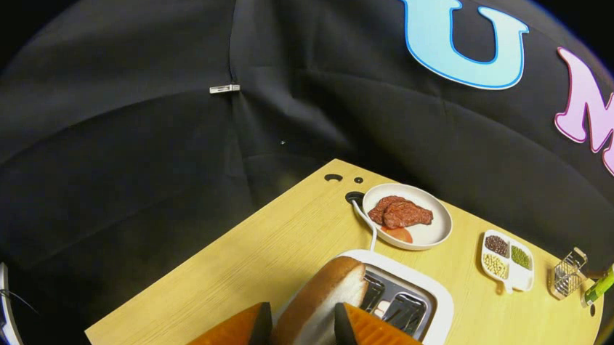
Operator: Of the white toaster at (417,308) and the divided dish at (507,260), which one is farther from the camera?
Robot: The divided dish.
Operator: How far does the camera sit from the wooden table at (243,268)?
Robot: 34.7 cm.
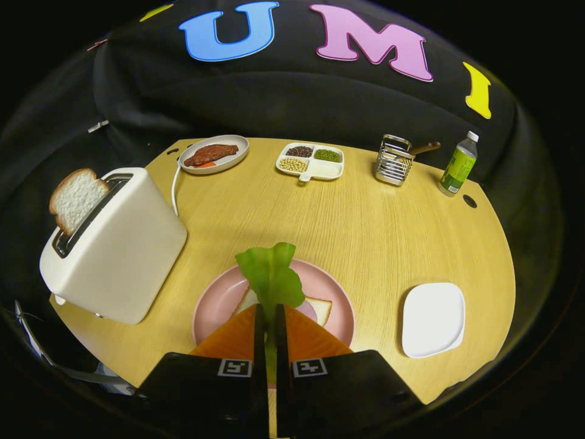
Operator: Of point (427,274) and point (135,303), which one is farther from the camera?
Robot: Point (427,274).
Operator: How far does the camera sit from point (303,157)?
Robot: 49.6 cm.
